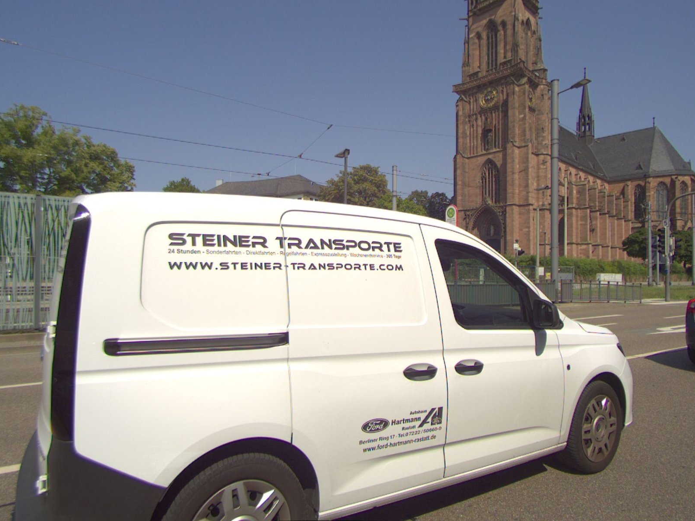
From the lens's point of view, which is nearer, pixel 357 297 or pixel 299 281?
pixel 299 281

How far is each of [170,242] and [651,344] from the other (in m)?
9.65

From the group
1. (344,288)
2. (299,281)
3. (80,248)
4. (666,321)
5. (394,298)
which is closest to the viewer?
(80,248)

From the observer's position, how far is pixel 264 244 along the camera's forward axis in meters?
2.01

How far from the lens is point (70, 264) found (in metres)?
1.56

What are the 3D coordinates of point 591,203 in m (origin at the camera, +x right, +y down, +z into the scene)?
(42.11, -9.38, 76.05)

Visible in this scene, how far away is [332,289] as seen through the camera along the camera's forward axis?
2.13m

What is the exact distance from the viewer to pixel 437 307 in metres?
2.44

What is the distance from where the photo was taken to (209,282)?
184 cm

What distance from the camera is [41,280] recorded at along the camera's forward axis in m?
1.50

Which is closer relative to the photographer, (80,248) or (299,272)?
(80,248)

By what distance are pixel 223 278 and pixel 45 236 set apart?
67cm

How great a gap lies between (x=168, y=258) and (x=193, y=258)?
0.10 m

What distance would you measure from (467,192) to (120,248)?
7779cm

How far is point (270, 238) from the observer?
6.53 feet

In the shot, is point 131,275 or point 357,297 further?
point 357,297

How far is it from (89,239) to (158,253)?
0.25 m

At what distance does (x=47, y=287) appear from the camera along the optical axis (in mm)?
1553

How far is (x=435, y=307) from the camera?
2438mm

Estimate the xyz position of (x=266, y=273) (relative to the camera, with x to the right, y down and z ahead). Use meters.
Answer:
(-0.38, 0.06, 1.98)

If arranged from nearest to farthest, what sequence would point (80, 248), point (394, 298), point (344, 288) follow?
point (80, 248), point (344, 288), point (394, 298)

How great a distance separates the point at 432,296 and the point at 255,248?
3.46 ft

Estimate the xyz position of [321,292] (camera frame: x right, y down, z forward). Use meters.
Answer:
(-0.13, 0.15, 2.11)
